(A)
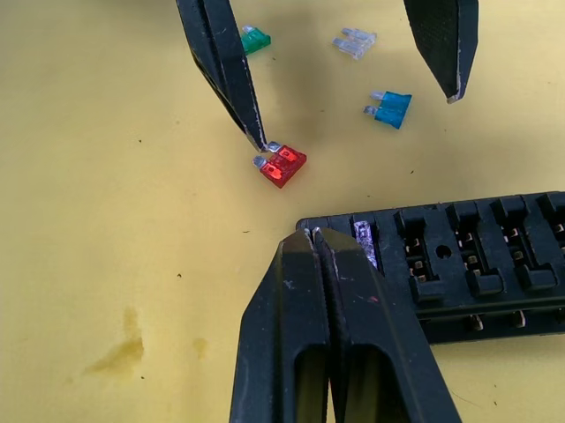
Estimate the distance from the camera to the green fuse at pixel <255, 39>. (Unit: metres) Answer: 0.181m
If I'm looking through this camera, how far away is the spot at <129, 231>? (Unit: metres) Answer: 0.140m
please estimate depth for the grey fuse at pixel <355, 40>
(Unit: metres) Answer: 0.186m
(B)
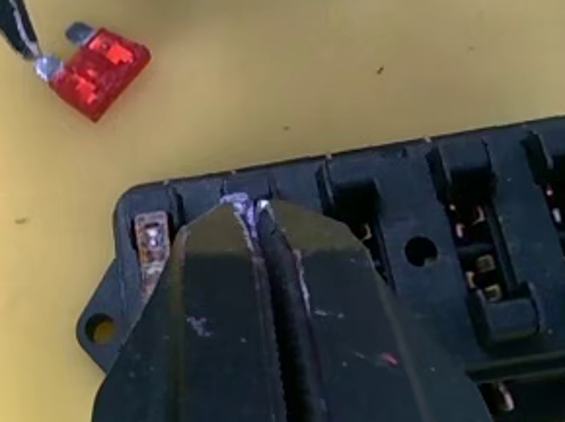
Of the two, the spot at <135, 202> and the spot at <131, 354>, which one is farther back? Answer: The spot at <135, 202>
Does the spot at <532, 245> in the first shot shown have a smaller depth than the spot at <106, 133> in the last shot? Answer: Yes
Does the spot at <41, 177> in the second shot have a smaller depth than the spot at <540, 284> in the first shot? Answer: No
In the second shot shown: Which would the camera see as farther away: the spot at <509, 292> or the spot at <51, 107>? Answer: The spot at <51, 107>
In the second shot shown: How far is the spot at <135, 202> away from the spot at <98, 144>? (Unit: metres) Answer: 0.027m
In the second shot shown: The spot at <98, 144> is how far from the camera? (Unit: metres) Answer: 0.147m
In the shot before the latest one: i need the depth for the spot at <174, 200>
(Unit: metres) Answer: 0.145m
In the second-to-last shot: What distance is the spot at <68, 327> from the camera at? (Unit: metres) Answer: 0.125m
